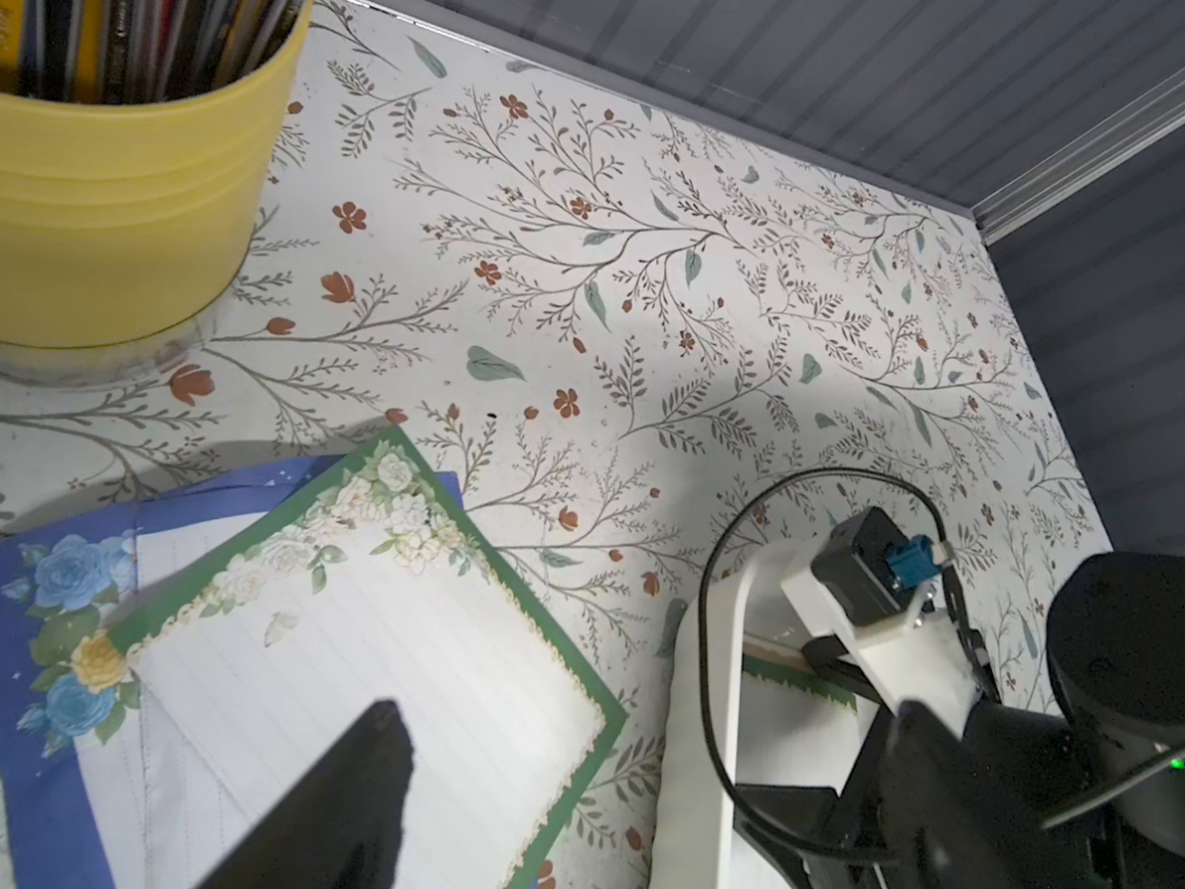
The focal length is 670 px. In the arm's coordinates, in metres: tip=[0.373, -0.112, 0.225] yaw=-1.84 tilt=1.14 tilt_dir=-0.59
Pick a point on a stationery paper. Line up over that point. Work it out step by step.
Stationery paper: at (357, 601)
Where the gripper would land: (320, 782)
Gap right in the image ≈ -0.002 m
Gap up in the image ≈ 0.056 m
Image right, in the arm's axes = (cos(yaw), sin(yaw)) = (cos(-1.84), sin(-1.84)) = (-0.266, -0.964)
Image up, in the arm's axes = (-sin(yaw), cos(yaw)) = (0.964, -0.266)
Move = gap right × image right + gap up × image up = -0.002 × (-0.266, -0.964) + 0.056 × (0.964, -0.266) = (0.055, -0.013) m
Target = tip + move = (0.373, -0.112) + (0.055, -0.013) = (0.428, -0.125) m
Distance to move = √(0.055² + (-0.013)²) = 0.057 m
Already lined up (within 0.02 m)? 0.057 ≥ 0.02, so no
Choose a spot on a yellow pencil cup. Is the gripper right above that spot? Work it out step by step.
Yellow pencil cup: at (52, 228)
Where the gripper would land: (320, 782)
Gap right in the image ≈ -0.111 m
Gap up in the image ≈ 0.102 m
Image right, in the arm's axes = (cos(yaw), sin(yaw)) = (cos(-1.84), sin(-1.84)) = (-0.266, -0.964)
Image up, in the arm's axes = (-sin(yaw), cos(yaw)) = (0.964, -0.266)
Move = gap right × image right + gap up × image up = -0.111 × (-0.266, -0.964) + 0.102 × (0.964, -0.266) = (0.128, 0.080) m
Target = tip + move = (0.373, -0.112) + (0.128, 0.080) = (0.501, -0.032) m
Distance to move = √(0.128² + 0.080²) = 0.151 m
Lined up (within 0.02 m)? 0.151 ≥ 0.02, so no
